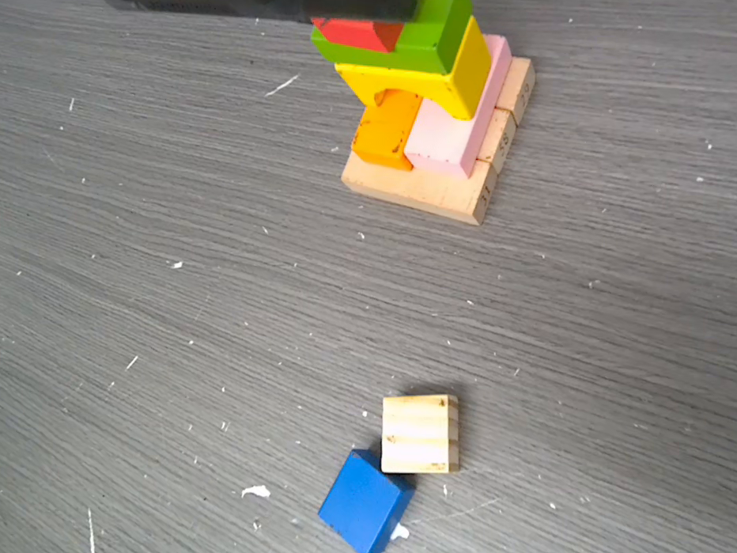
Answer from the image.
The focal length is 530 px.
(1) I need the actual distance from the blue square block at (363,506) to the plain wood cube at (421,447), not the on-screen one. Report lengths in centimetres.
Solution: about 3.3 cm
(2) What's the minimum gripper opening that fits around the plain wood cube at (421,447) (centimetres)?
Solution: about 3.2 cm
